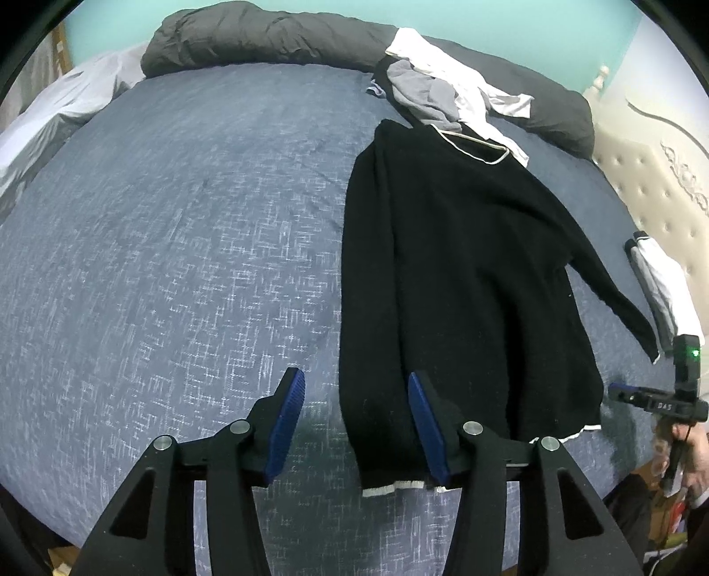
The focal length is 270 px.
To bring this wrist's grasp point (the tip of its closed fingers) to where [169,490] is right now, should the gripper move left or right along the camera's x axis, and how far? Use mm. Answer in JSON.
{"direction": "left", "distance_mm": 47}

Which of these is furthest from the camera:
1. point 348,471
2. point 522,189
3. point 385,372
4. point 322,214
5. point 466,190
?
point 522,189

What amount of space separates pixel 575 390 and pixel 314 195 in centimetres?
43.0

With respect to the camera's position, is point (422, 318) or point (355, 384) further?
point (422, 318)

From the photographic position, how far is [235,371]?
0.209 metres

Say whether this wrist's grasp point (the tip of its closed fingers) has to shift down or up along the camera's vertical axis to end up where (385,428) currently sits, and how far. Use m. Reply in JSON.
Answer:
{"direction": "down", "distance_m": 0.068}

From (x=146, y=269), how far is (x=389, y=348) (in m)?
0.265

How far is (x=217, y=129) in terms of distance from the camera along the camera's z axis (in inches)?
14.56

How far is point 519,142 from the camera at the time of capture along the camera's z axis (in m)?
0.658

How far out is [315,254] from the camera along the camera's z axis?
0.281 meters

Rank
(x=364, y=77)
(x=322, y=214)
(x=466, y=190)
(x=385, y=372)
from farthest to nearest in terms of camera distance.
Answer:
(x=364, y=77) > (x=466, y=190) > (x=322, y=214) > (x=385, y=372)

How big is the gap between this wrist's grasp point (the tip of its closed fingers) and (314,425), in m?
0.103

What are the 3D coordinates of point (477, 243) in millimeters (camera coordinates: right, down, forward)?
(164, -77, 330)

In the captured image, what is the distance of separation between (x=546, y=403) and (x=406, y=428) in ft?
0.558

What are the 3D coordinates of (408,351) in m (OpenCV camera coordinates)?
(0.050, 0.046, 0.243)

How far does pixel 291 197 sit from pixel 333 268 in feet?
0.377

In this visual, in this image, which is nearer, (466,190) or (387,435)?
(387,435)

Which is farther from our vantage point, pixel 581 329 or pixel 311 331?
pixel 581 329

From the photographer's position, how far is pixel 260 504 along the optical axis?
162 millimetres

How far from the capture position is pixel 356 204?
31.3 centimetres

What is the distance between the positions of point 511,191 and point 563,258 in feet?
0.535

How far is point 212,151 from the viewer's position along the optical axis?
0.335 m

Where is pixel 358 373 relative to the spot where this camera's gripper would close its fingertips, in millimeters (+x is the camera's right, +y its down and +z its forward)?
(4, 26, 95)

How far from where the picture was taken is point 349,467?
19.2 cm

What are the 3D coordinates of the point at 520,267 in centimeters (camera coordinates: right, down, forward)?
(22.8, -4.6, 32.2)

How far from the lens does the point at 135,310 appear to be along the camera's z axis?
207 mm

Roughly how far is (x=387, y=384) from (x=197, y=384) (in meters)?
0.162
